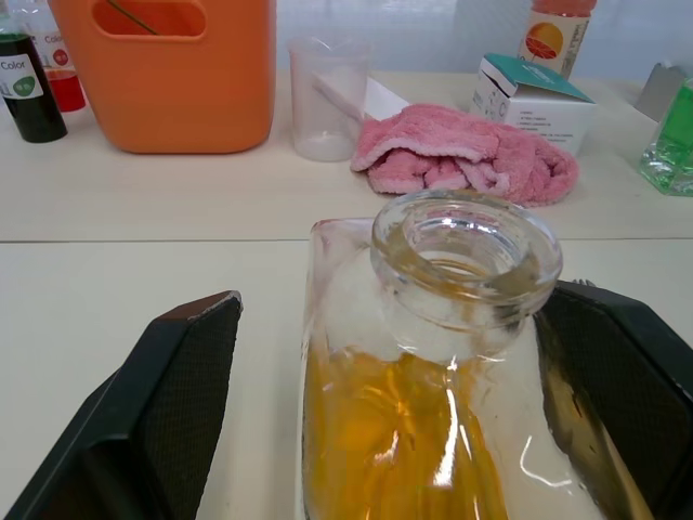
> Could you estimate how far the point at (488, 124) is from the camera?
It's roughly 35.9 cm from the lens.
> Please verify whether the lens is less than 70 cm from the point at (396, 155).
yes
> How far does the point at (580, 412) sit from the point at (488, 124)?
Around 33.2 cm.
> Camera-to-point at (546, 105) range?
About 37.3 cm from the camera.
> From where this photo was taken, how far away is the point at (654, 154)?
37.2 cm or so.
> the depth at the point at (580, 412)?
It's 7.0 cm away.
